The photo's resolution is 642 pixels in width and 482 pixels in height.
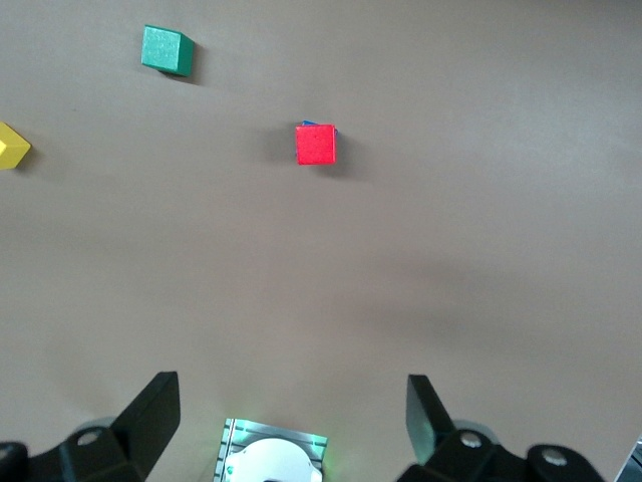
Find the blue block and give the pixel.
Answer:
(307, 123)

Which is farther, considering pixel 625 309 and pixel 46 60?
pixel 625 309

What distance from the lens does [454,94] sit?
57.2 centimetres

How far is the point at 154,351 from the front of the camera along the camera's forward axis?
2.238 ft

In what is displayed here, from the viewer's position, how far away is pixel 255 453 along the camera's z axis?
2.288ft

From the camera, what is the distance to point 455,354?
2.255ft

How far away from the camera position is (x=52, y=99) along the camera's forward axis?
571 mm

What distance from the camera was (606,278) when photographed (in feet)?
2.13

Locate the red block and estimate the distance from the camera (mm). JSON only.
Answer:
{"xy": [315, 146], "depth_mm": 504}

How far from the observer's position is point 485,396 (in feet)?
2.33

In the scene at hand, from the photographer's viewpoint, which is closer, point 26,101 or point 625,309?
point 26,101

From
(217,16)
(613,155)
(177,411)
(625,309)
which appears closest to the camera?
(177,411)

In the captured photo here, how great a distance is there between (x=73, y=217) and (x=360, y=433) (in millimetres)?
629

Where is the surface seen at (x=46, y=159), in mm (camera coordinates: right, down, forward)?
(-427, -129, 593)

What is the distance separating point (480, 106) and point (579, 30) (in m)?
0.17

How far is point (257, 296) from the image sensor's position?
0.66 meters

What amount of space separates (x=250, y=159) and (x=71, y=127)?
27.2 centimetres

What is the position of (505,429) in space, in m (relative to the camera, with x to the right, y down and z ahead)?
(0.344, 0.354, 0.730)

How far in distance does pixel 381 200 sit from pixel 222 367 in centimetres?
40.4
